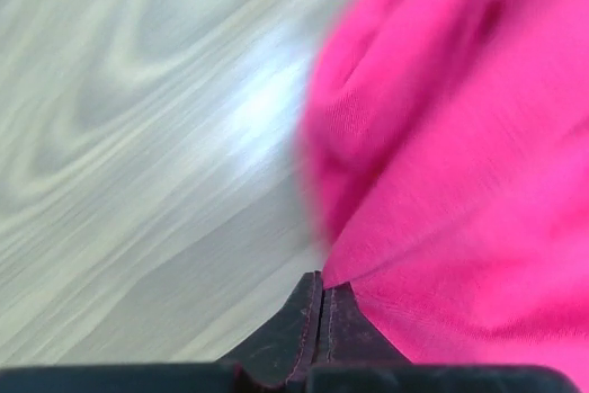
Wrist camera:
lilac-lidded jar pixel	Lilac-lidded jar not found
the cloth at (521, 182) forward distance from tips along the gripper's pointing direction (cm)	2.3
